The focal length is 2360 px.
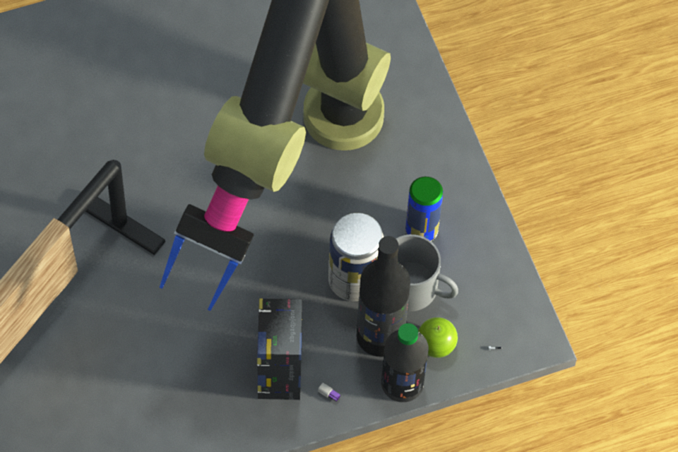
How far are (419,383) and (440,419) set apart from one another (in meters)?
1.06

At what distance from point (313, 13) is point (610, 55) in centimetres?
190.8

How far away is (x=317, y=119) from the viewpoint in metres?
3.87

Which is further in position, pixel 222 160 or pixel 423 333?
pixel 423 333

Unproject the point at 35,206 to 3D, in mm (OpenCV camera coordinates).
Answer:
(-492, -31, 3819)

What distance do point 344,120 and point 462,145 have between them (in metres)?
0.20

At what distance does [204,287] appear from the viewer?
12.323 ft

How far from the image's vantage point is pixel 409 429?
466.4 cm

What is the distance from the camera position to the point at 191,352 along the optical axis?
3.70 metres

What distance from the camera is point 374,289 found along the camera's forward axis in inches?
139.02

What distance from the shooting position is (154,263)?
148.59 inches

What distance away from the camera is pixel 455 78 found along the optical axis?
506.2cm

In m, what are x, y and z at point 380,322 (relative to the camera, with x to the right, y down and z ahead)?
(0.063, 0.147, 3.598)

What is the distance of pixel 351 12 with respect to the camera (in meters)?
3.50

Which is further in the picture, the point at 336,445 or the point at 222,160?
the point at 336,445

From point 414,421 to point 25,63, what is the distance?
1190mm

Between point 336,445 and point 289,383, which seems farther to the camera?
point 336,445
